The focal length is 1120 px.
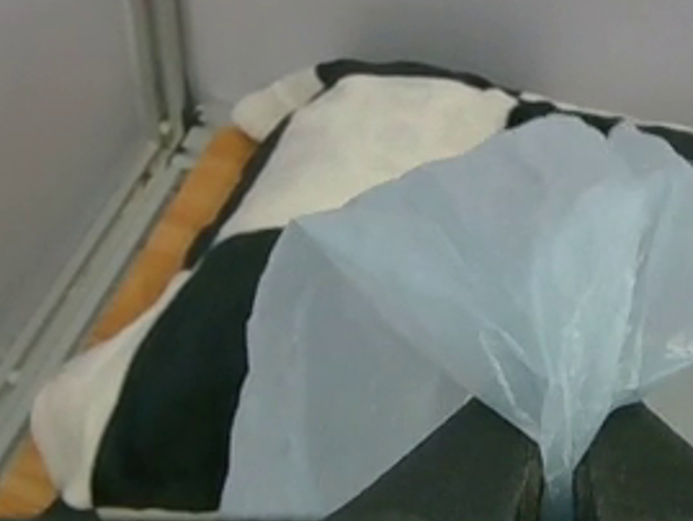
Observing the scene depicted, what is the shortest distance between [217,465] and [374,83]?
9.84 inches

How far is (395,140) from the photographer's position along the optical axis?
62.8cm

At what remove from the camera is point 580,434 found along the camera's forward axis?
101 millimetres

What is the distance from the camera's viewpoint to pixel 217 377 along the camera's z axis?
568mm

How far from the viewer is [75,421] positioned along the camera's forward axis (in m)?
0.606

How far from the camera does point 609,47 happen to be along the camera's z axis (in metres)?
0.718

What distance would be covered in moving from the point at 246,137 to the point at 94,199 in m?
0.115

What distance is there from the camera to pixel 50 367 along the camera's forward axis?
775 mm

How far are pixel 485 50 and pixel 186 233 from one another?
9.51 inches

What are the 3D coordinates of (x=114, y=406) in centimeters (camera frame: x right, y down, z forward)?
(-11.1, 7.1, 58.9)

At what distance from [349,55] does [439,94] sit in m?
0.162

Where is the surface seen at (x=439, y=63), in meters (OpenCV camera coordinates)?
(0.067, -0.139, 0.783)

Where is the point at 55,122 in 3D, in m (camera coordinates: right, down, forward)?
(-0.181, -0.090, 0.757)

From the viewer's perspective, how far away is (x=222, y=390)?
567 millimetres

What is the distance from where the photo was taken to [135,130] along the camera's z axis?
0.874 meters

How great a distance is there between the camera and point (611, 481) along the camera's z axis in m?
0.088
